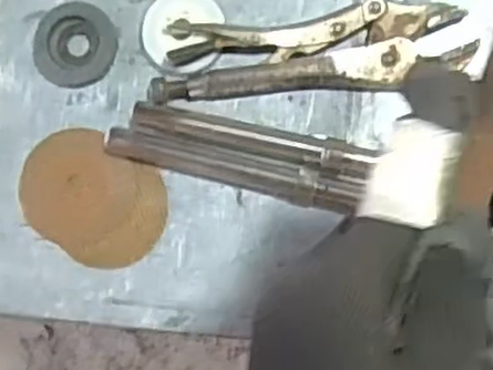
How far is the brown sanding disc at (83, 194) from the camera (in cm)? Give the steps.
Edge pixels: (70, 128), (70, 249)
Actual size ≈ 8.6 cm
Size in the image = 249 − 128 = 121 px
Focal length ≈ 770 px
Distance from the camera = focal length × actual size ÷ size in the image = 770 × 8.6 ÷ 121 = 54.7 cm
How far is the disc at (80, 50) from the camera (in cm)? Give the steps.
Edge pixels: (75, 1), (75, 89)
Actual size ≈ 6.3 cm
Size in the image = 89 − 1 = 88 px
Distance from the camera = focal length × actual size ÷ size in the image = 770 × 6.3 ÷ 88 = 55.1 cm
